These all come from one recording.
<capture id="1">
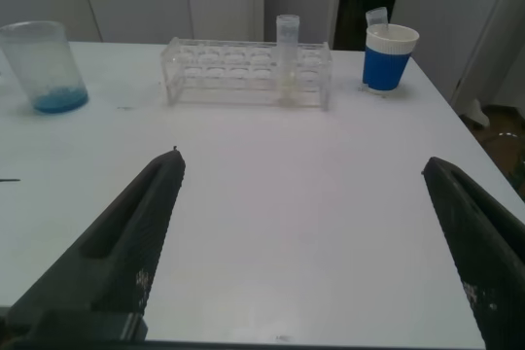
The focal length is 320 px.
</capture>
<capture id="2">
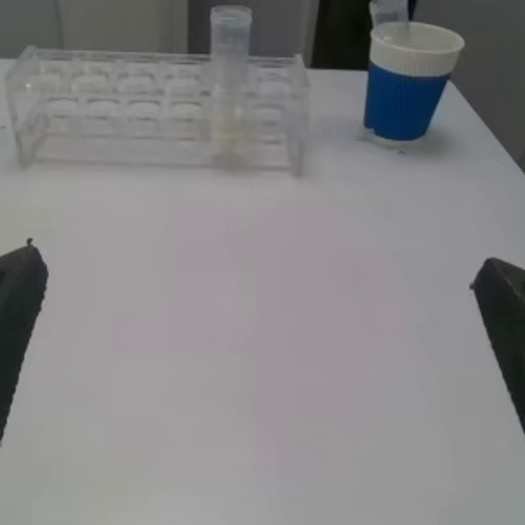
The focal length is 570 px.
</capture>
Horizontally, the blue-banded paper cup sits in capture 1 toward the right.
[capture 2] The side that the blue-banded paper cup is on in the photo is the right.
